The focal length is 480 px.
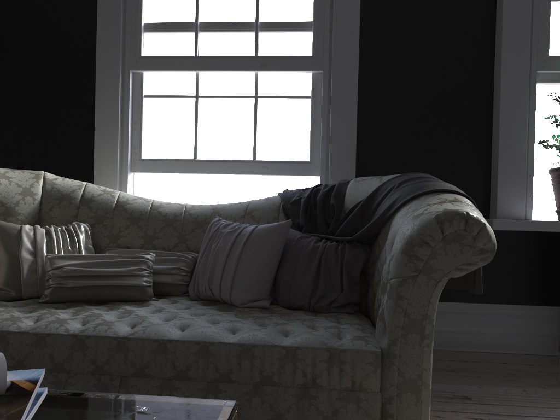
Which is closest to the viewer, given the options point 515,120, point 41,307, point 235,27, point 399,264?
point 399,264

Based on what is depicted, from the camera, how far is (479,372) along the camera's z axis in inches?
114

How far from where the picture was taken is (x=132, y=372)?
187cm

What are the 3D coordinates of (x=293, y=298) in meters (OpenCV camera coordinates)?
(0.06, 0.38, 2.34)

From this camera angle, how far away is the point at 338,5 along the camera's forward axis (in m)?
3.28

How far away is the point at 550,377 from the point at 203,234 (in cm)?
219

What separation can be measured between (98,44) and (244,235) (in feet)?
6.47

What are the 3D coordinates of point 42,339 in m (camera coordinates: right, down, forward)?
(-0.93, 0.47, 1.90)

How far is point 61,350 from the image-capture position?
1.89m

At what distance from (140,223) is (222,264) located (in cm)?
72

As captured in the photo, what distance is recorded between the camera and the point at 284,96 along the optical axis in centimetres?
342

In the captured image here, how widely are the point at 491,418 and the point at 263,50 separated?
103 inches

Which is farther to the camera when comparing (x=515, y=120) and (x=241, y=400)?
(x=515, y=120)

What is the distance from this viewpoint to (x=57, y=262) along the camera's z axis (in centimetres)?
239

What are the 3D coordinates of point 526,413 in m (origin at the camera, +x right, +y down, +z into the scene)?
(1.17, 0.92, 2.29)

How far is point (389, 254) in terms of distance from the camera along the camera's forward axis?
6.70 feet

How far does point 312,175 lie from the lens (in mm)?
3390

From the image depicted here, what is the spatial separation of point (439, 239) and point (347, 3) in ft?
7.15

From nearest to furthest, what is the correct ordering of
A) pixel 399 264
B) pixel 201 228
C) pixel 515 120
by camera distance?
pixel 399 264, pixel 201 228, pixel 515 120

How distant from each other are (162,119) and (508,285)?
8.85 feet

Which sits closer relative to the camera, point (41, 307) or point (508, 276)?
point (41, 307)

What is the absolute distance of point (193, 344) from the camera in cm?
185
